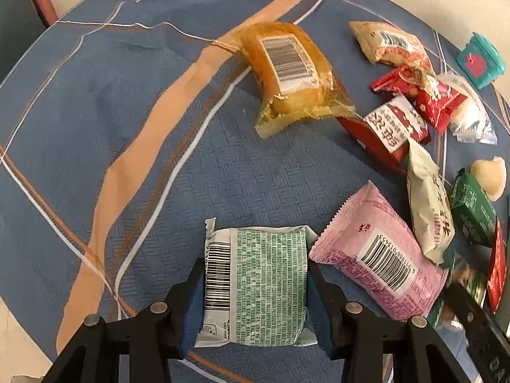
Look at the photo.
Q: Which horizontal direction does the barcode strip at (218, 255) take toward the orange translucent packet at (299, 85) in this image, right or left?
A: Right
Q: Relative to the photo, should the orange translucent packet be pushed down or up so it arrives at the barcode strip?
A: Down
